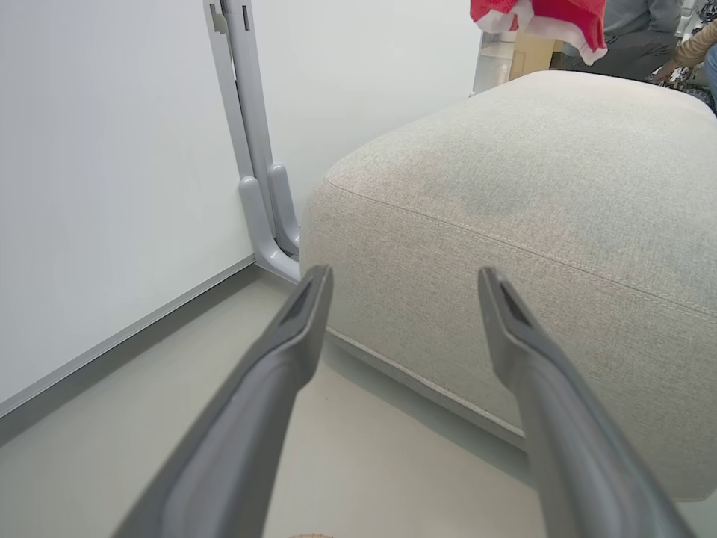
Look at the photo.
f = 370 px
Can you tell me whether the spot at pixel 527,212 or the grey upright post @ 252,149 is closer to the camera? spot at pixel 527,212
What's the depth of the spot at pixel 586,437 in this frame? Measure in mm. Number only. 58
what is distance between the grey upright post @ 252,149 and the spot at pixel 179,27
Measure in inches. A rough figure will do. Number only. 9
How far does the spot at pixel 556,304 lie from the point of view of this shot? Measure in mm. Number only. 330
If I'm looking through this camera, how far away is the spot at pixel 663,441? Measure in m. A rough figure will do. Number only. 0.30
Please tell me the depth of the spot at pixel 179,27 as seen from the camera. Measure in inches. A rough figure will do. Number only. 22
